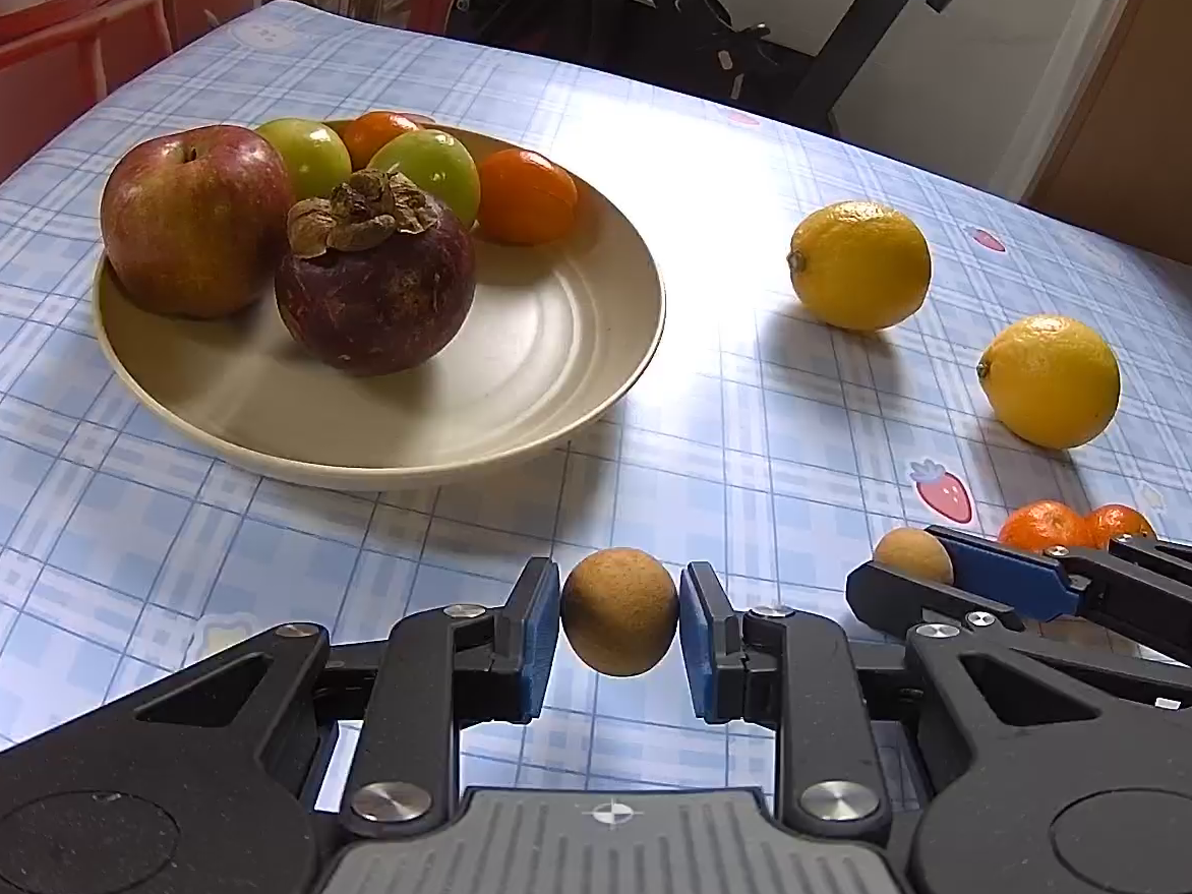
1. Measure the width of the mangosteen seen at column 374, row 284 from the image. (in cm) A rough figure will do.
About 6 cm.
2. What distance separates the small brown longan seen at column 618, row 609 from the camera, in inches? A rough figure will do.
Approximately 5 in.
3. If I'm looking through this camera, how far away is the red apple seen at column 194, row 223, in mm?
The camera is 190 mm from the red apple seen at column 194, row 223.
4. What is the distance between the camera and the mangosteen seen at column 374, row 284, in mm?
Its depth is about 193 mm.
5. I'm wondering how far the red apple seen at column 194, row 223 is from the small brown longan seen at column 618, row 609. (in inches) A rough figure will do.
~6 in
